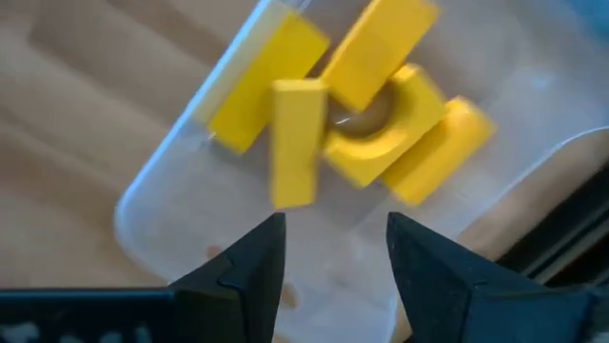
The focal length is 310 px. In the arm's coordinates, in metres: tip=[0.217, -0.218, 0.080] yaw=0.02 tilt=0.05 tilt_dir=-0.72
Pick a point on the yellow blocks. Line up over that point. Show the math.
Yellow blocks: pixel (357, 105)
Where the gripper would land: (325, 161)
Error right in the picture ≈ 0.017 m
Error up in the picture ≈ 0.029 m
Picture right, in the arm's axes = (cos(yaw), sin(yaw)) = (cos(0.02), sin(0.02)) = (1.000, 0.020)
Picture up, in the arm's axes = (-sin(yaw), cos(yaw)) = (-0.020, 1.000)
Move = error right × picture right + error up × picture up = 0.017 × (1.000, 0.020) + 0.029 × (-0.020, 1.000) = (0.016, 0.029) m
Goal = tip + move = (0.217, -0.218) + (0.016, 0.029) = (0.233, -0.189) m
Distance to move = √(0.016² + 0.029²) = 0.033 m
Lined up already (within 0.02 m)? 0.033 ≥ 0.02, so no
